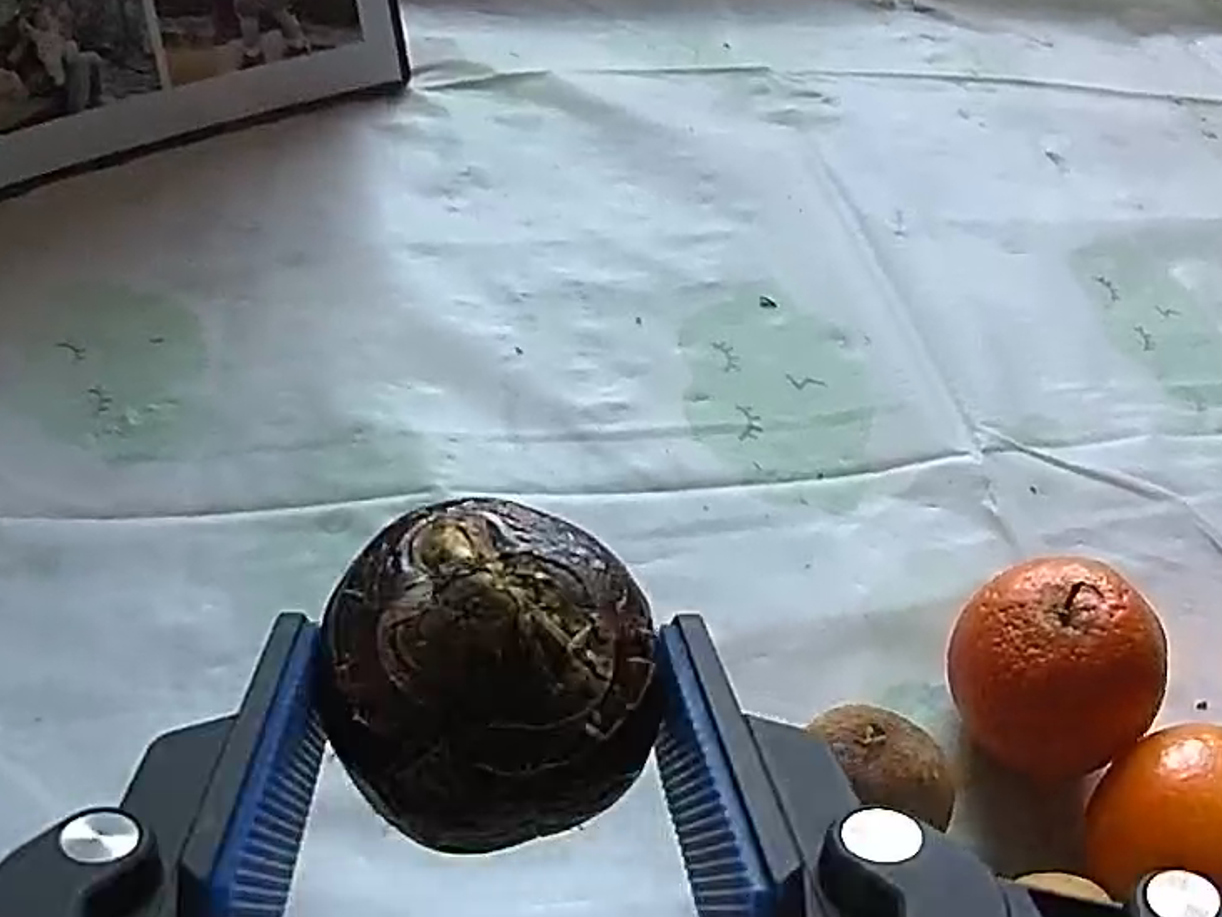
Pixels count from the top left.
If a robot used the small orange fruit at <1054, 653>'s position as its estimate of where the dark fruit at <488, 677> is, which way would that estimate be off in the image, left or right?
right
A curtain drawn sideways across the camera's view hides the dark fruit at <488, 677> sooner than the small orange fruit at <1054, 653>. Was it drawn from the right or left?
left
